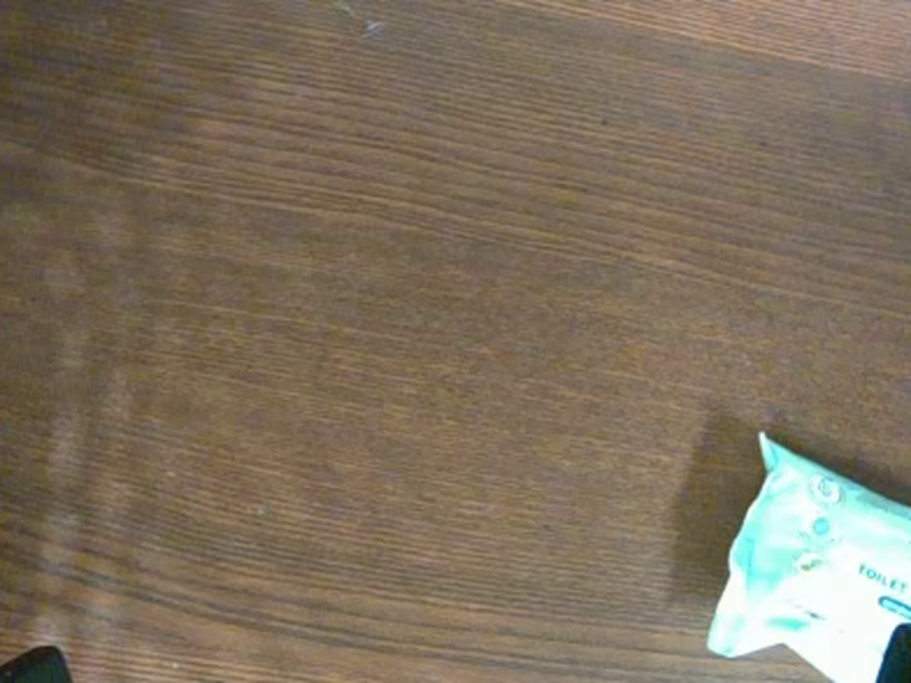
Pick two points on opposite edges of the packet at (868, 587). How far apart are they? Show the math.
Actual size ≈ 6.7 cm
Endpoints: (829, 675), (904, 507)
Size in pixels = sqrt((904 - 829)^2 + (675 - 507)^2) = 184 px
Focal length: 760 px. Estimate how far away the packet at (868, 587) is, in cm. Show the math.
Depth = focal length * actual size / size in pixels = 760 * 6.7 / 184 = 27.7 cm
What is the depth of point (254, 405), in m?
0.294
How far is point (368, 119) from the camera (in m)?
0.311
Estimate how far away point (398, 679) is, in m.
0.284
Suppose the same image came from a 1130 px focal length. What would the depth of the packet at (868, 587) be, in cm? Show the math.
Depth = focal length * actual size / size in pixels = 1130 * 6.7 / 184 = 41.1 cm
